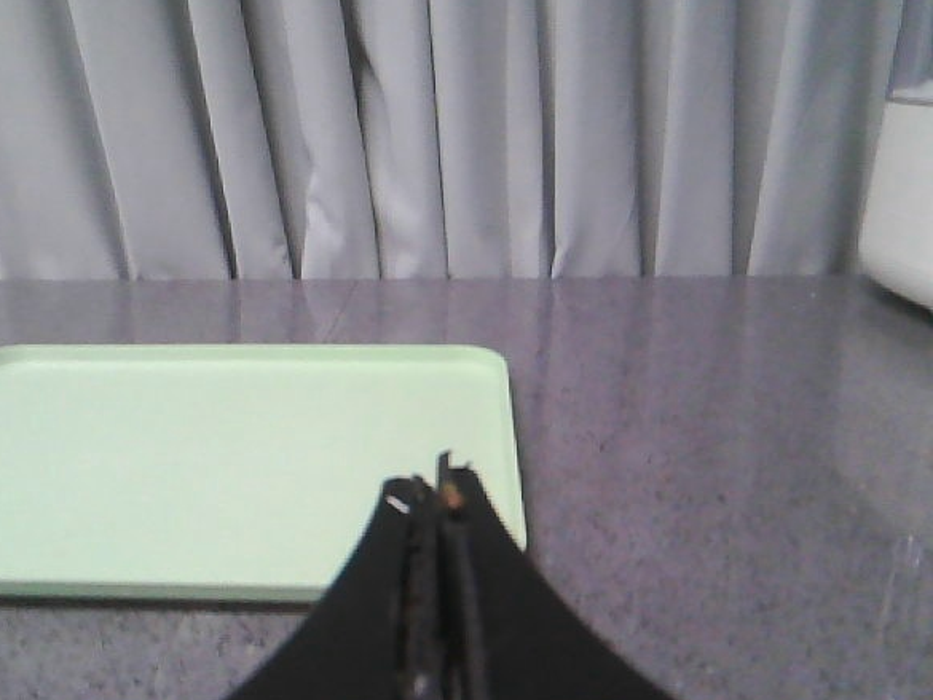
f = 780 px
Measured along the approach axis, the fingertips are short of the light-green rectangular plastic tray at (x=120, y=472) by 0.26 m.
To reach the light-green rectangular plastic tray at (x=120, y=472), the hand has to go left.
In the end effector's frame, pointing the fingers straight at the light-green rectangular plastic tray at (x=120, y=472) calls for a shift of 0.16 m left and 0.15 m down.
